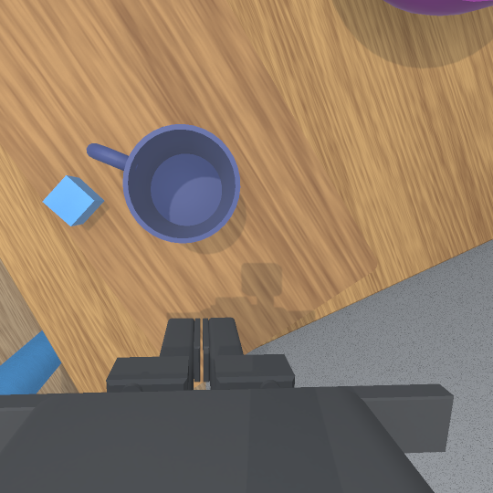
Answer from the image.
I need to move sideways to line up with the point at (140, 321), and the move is 0.059 metres to the left.
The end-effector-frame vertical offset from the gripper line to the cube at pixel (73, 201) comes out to 0.051 metres up.
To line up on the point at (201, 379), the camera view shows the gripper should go down.
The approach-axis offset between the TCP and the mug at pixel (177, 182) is 0.158 metres.
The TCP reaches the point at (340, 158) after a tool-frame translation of 0.129 metres to the right, 0.089 metres up and 0.168 metres forward.
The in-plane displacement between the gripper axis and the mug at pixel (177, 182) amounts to 0.020 metres to the left and 0.067 metres up.
